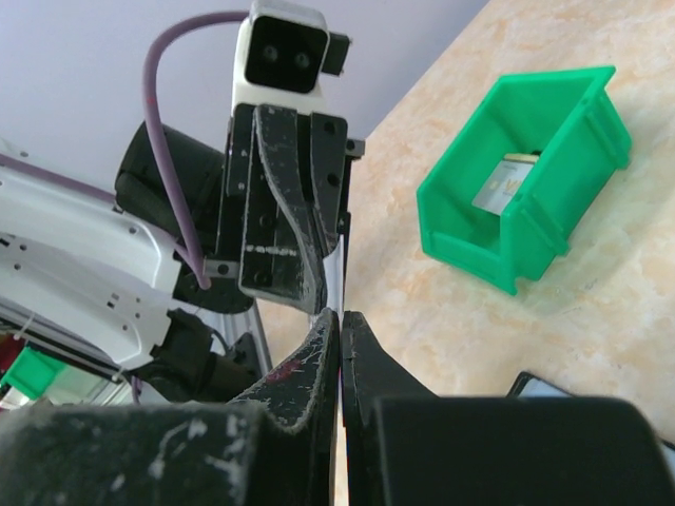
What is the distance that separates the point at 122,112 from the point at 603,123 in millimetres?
635

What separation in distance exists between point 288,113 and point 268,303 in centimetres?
48.2

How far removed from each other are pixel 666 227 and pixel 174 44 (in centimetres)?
64.8

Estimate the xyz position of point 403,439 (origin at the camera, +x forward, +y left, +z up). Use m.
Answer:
(0.033, -0.005, -0.014)

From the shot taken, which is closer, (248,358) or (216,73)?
(248,358)

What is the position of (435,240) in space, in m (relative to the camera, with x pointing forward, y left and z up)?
(0.426, -0.092, 0.011)

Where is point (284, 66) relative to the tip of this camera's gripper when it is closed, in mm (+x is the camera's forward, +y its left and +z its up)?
(110, 33, 126)

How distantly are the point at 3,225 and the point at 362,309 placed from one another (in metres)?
0.337

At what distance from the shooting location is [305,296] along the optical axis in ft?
0.631

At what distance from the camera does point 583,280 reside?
13.31 inches

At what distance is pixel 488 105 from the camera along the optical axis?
0.422 meters

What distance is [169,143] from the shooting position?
304 mm

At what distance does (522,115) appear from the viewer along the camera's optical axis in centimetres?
42.5

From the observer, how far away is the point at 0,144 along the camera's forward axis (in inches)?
13.47

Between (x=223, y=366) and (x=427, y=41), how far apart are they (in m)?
0.599

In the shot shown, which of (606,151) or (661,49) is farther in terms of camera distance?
(661,49)

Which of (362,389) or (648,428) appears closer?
(648,428)

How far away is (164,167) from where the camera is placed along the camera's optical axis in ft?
0.909

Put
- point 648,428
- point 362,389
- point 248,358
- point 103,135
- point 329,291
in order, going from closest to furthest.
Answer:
1. point 648,428
2. point 362,389
3. point 329,291
4. point 248,358
5. point 103,135

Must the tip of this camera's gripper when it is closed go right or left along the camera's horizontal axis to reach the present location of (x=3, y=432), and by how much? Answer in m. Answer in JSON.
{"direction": "left", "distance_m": 0.027}

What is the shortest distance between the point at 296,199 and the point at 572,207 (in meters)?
0.251

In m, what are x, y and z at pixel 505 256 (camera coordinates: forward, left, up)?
(0.337, -0.127, -0.003)

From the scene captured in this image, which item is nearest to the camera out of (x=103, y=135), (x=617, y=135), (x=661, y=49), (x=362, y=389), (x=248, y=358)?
(x=362, y=389)

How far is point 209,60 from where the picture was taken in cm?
68.4

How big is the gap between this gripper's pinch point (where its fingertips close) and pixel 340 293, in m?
0.034

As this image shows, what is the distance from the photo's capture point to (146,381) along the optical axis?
50.4 centimetres

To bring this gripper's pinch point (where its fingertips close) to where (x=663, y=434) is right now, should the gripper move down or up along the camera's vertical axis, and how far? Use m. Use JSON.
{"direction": "down", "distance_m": 0.083}
